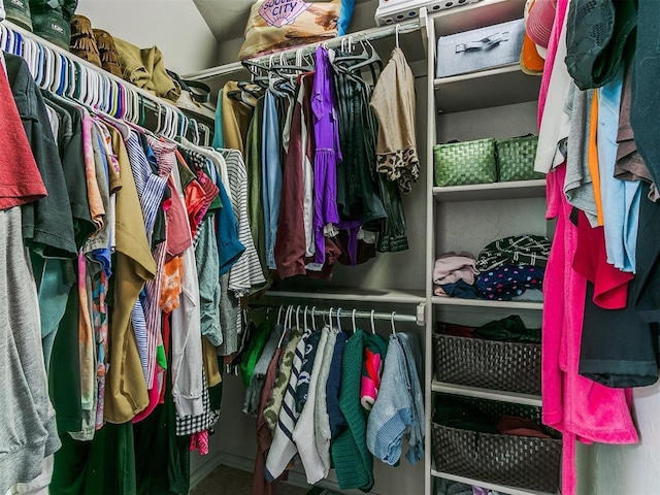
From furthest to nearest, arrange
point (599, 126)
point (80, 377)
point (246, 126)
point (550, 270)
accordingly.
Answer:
point (246, 126) → point (550, 270) → point (80, 377) → point (599, 126)

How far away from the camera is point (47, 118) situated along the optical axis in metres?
0.77

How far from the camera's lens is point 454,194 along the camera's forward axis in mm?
1477

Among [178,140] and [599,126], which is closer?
[599,126]

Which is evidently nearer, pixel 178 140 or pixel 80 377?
pixel 80 377

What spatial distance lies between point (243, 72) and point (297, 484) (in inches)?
80.5

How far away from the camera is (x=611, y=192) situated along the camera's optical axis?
2.02 feet

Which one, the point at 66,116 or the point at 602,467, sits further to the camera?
the point at 602,467

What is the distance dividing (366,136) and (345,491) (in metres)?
1.67

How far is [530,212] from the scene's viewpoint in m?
1.58

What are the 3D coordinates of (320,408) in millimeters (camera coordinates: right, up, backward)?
(-36, -600, -1378)

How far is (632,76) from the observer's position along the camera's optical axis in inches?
19.9

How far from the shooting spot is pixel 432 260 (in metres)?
1.43

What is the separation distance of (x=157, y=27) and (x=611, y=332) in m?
2.15

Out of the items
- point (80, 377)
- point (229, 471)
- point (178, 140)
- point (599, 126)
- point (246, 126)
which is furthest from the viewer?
point (229, 471)

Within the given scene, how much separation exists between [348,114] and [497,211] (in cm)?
79

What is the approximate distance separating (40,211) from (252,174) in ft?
2.74

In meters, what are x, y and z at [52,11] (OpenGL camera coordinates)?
(-0.80, 0.68, -1.06)

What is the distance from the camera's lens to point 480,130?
166cm

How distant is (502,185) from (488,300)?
0.42 metres

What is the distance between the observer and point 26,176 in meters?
0.68

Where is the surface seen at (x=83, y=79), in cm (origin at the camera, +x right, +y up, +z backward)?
(-70, 47, -104)

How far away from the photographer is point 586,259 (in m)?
0.73
